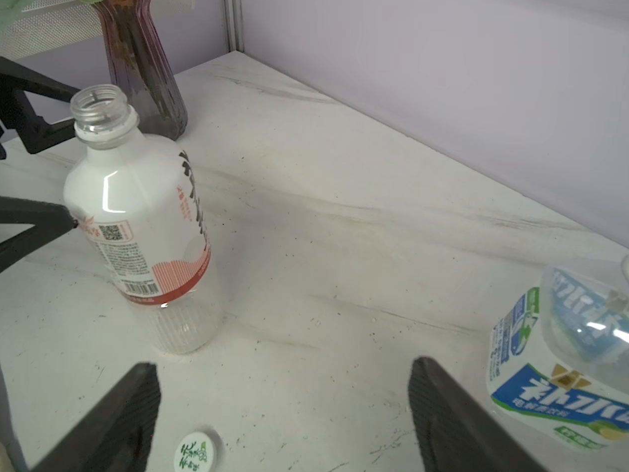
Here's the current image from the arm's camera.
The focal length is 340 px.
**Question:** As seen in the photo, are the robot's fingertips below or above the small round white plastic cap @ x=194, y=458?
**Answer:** above

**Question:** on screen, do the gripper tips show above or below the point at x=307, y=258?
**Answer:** below

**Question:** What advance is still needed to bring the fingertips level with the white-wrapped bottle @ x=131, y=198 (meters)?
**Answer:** 0.098 m

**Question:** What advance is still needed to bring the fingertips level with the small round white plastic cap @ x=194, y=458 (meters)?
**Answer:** 0.074 m

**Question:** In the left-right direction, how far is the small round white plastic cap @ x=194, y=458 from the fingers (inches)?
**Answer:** 2.5 in left

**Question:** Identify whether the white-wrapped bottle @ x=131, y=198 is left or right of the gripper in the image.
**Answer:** left

